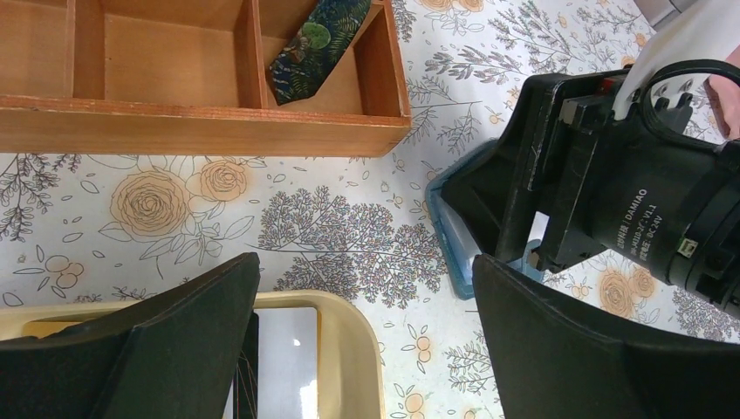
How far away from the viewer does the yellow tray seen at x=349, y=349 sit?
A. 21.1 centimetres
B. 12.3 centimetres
A. 21.1 centimetres
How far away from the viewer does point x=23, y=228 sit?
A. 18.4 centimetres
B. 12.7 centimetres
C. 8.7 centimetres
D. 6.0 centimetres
A. 18.4 centimetres
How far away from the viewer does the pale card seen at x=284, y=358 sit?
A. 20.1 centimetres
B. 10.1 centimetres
A. 20.1 centimetres
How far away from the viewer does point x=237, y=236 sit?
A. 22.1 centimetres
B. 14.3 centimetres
A. 22.1 centimetres
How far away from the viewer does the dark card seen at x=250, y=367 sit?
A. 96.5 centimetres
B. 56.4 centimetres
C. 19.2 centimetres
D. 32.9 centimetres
C. 19.2 centimetres
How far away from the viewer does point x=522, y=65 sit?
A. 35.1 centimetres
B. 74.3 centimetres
A. 35.1 centimetres
